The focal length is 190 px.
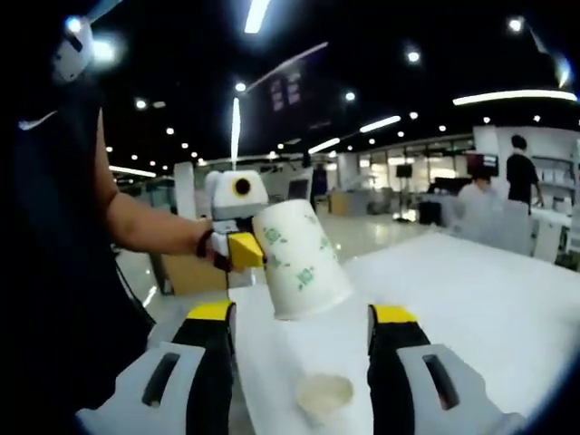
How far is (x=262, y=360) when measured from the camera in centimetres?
32.2

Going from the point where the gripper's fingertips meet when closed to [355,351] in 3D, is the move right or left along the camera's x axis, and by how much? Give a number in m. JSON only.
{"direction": "right", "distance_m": 0.108}

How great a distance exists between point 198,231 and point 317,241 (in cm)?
22.2

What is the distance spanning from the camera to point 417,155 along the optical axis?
4.80 meters

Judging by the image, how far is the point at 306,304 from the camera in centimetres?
12.3

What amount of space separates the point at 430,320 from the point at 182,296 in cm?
238.1

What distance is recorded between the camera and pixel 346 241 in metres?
3.68

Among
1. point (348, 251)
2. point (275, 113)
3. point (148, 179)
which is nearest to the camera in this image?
point (275, 113)

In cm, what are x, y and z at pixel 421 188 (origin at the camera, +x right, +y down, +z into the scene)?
(370.0, -97.8, 491.2)

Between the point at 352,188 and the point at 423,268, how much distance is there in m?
5.43

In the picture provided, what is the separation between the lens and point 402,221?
473.6 centimetres

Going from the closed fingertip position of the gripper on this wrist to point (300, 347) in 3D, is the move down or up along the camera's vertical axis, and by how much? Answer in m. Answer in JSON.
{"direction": "down", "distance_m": 0.227}

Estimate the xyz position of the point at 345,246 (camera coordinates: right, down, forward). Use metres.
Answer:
(0.847, 0.470, 3.429)

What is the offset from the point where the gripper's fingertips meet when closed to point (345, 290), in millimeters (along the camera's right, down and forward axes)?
(22, -5, 0)

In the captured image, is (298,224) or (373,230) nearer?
(298,224)

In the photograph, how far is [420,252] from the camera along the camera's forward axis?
2.562ft

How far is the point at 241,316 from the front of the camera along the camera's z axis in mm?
478

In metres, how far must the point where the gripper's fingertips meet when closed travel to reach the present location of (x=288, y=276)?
0.03

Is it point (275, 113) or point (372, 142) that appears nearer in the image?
point (275, 113)

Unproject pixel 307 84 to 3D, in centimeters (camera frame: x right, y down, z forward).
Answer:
(2.9, -48.5, 56.2)

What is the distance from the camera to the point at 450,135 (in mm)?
3834

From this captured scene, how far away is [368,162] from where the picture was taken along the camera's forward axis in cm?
561.7

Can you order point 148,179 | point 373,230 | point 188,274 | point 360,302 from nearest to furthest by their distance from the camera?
point 360,302
point 188,274
point 373,230
point 148,179

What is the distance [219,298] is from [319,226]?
2097mm

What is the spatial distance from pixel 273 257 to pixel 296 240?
0.02 m

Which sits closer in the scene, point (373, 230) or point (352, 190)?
point (373, 230)

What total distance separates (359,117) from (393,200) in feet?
9.09
